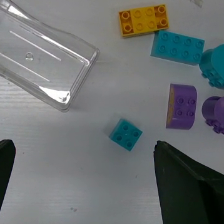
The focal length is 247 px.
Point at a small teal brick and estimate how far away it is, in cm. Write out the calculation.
Location: (125, 133)
Edges: (114, 127), (136, 141)
Size in the image = sqrt((136 - 114)^2 + (141 - 127)^2) = 26 px
Physical size ≈ 3.4 cm
Depth = focal length * physical size / size in the image = 247 * 3.4 / 26 = 32.3 cm
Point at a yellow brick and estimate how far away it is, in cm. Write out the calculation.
Location: (143, 19)
Edges: (120, 24), (167, 17)
Size in the image = sqrt((167 - 120)^2 + (24 - 17)^2) = 48 px
Physical size ≈ 6.3 cm
Depth = focal length * physical size / size in the image = 247 * 6.3 / 48 = 32.4 cm
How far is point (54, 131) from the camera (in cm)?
33.5
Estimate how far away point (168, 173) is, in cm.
11.2
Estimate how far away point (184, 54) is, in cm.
32.0
